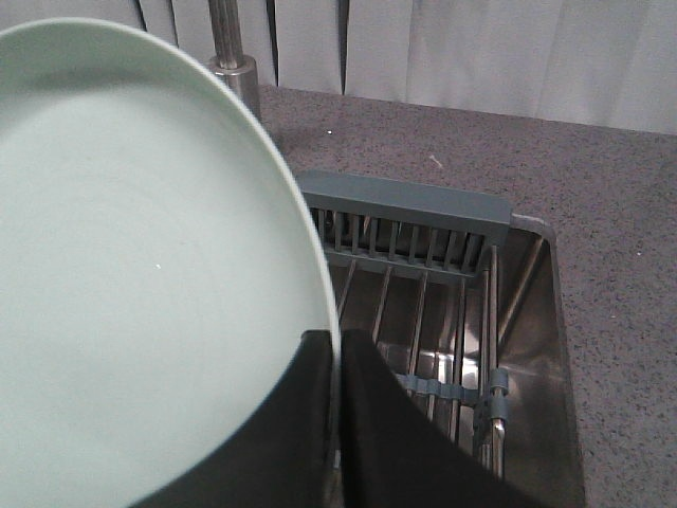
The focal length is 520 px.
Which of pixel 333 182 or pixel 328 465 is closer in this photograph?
pixel 328 465

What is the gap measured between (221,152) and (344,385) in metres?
0.079

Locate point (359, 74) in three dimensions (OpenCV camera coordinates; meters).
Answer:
(0.027, -0.183, 0.592)

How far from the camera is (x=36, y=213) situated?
166mm

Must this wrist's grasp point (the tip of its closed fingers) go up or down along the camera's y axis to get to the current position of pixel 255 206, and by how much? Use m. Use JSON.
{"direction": "up", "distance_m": 0.038}

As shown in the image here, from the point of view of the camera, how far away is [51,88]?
6.41 inches

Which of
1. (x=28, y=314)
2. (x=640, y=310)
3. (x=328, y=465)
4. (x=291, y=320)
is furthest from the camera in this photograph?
(x=640, y=310)

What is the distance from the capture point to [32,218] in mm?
166

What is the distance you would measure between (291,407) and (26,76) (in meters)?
0.138

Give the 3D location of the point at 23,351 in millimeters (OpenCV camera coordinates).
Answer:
(-96, 36, 163)

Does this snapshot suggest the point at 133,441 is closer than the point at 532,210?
Yes

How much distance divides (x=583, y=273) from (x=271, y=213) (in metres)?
0.335

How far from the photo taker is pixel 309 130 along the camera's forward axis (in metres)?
0.556

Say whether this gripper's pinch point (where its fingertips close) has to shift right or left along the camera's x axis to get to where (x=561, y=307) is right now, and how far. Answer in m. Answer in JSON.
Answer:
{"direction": "right", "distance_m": 0.162}

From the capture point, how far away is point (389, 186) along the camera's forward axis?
1.580ft

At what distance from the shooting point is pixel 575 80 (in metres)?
0.544

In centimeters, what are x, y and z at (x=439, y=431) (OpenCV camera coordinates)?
(1.5, 2.9, 7.7)

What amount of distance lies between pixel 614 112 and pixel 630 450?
38.4 cm

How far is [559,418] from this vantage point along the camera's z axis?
323 mm

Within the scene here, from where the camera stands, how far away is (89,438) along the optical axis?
0.508ft

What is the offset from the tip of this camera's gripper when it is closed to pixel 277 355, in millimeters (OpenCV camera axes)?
(-15, 1, 18)

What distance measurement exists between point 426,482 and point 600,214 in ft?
1.487

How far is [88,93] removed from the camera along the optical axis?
161mm

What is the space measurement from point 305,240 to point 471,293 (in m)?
0.394

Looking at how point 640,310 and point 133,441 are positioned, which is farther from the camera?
point 640,310

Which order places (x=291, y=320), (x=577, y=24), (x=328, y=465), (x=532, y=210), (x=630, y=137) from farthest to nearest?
(x=630, y=137), (x=577, y=24), (x=532, y=210), (x=291, y=320), (x=328, y=465)

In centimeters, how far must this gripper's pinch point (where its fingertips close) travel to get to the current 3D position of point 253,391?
3.2
